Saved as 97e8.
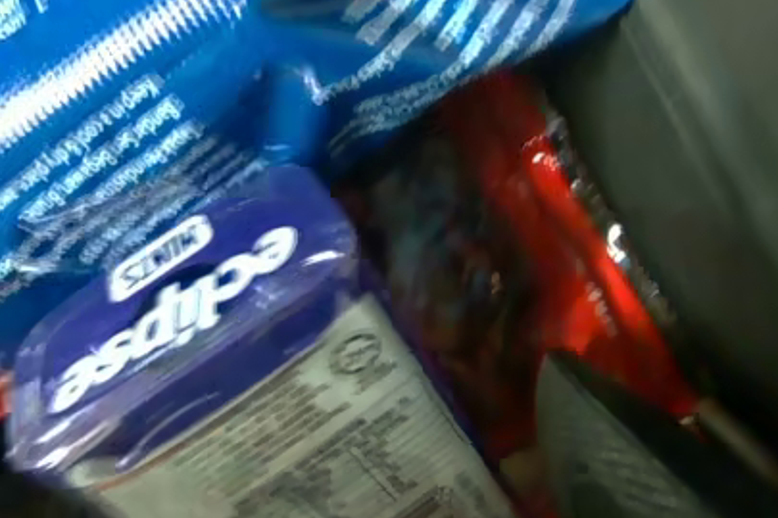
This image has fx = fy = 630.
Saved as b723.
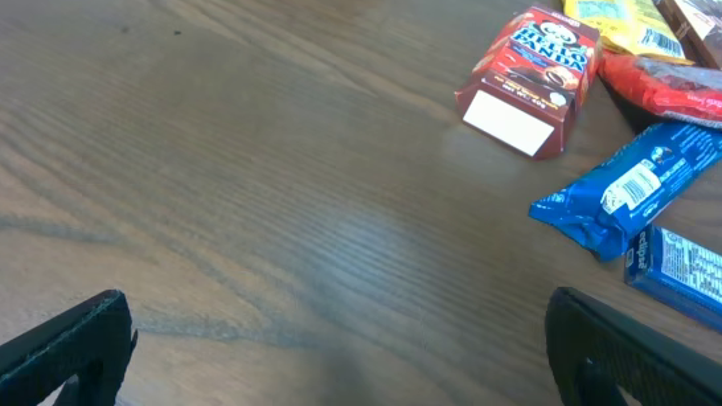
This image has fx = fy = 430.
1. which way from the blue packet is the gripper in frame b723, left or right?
Left
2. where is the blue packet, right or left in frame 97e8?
Left
